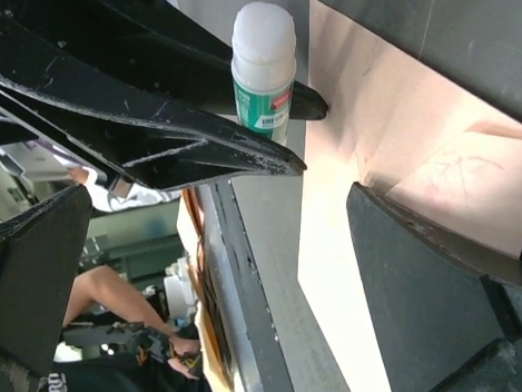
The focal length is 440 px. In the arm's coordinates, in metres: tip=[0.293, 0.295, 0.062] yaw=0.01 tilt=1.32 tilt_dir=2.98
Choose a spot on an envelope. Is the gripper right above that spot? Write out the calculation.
Envelope: at (404, 131)
Going straight down, the gripper lands at: (351, 168)
Gap right in the image ≈ 0.019 m
Gap up in the image ≈ 0.034 m
Image right, in the arm's axes = (cos(yaw), sin(yaw)) = (cos(0.01), sin(0.01)) = (1.000, 0.010)
Image up, in the arm's axes = (-sin(yaw), cos(yaw)) = (-0.010, 1.000)
Move = gap right * image right + gap up * image up = 0.019 * (1.000, 0.010) + 0.034 * (-0.010, 1.000) = (0.019, 0.034) m
New position = tip + move = (0.293, 0.295) + (0.019, 0.034) = (0.312, 0.329) m
Distance to move = sqrt(0.019^2 + 0.034^2) = 0.039 m
Lined up (within 0.02 m)? 0.039 >= 0.02, so no
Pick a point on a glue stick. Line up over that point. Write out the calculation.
Glue stick: at (264, 67)
Going straight down, the gripper lands at: (351, 168)
Gap right in the image ≈ 0.001 m
Gap up in the image ≈ 0.049 m
Image right, in the arm's axes = (cos(yaw), sin(yaw)) = (cos(0.01), sin(0.01)) = (1.000, 0.010)
Image up, in the arm's axes = (-sin(yaw), cos(yaw)) = (-0.010, 1.000)
Move = gap right * image right + gap up * image up = 0.001 * (1.000, 0.010) + 0.049 * (-0.010, 1.000) = (0.001, 0.049) m
New position = tip + move = (0.293, 0.295) + (0.001, 0.049) = (0.294, 0.344) m
Distance to move = sqrt(0.001^2 + 0.049^2) = 0.049 m
Lined up to begin with (within 0.02 m)? 0.049 >= 0.02, so no
